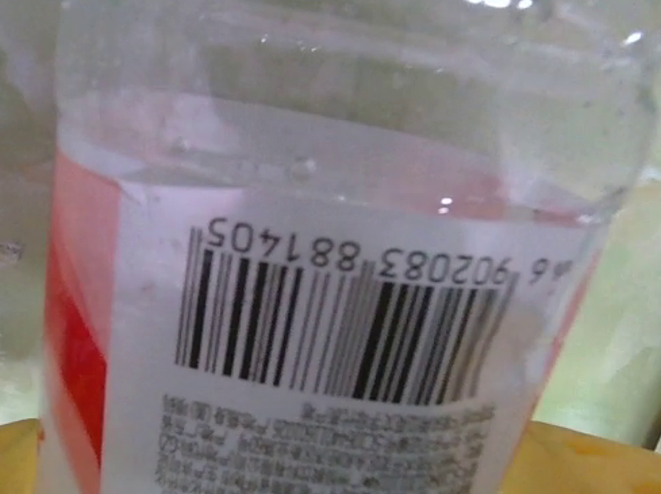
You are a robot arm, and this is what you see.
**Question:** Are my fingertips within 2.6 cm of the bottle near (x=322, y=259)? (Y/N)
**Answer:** N.

